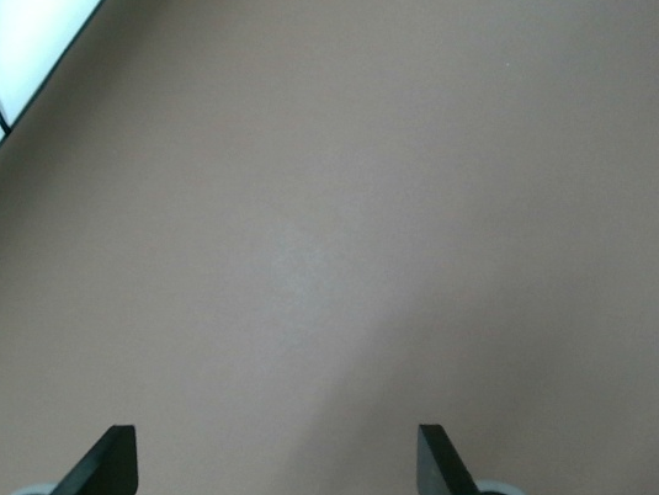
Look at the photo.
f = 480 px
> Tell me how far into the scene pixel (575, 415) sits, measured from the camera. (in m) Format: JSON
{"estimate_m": 0.38}
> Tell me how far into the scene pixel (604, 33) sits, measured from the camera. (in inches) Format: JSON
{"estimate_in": 16}
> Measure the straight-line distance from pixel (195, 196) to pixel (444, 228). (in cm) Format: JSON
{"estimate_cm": 22}
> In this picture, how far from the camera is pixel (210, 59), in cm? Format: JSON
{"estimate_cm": 44}
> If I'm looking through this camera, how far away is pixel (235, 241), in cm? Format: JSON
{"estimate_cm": 42}
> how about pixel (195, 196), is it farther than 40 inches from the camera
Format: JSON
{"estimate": false}
